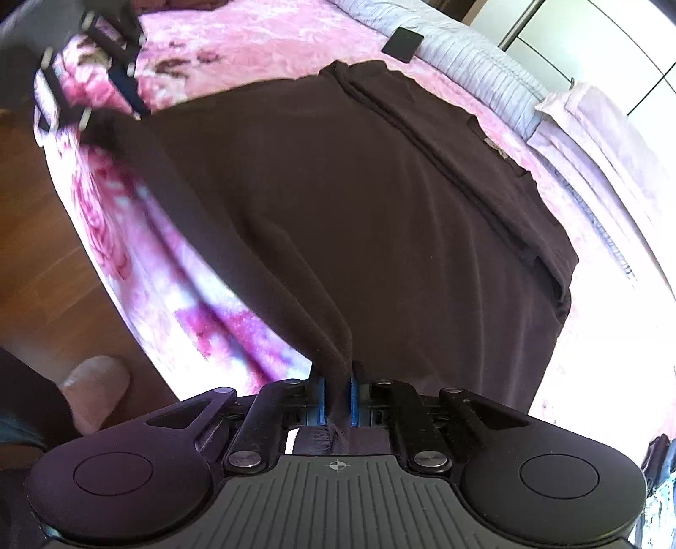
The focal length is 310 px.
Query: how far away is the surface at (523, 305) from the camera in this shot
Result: roughly 315 millimetres
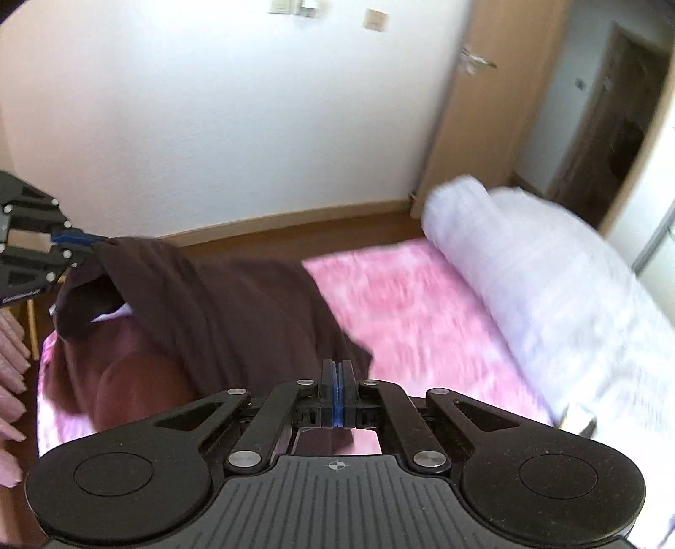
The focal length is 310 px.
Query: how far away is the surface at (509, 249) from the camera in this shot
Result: roughly 452 millimetres
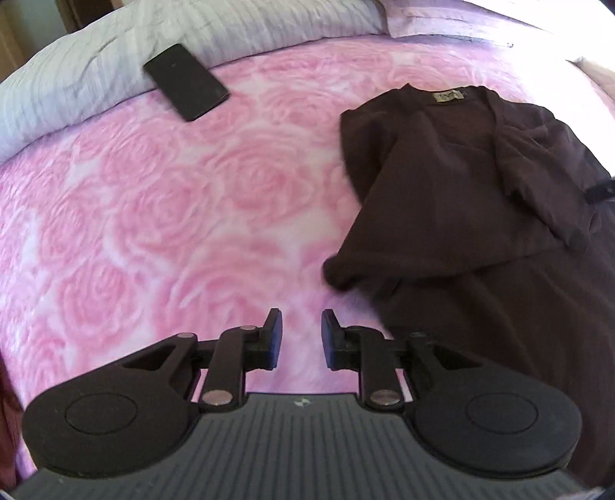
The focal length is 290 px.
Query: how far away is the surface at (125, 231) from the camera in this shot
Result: roughly 246 millimetres
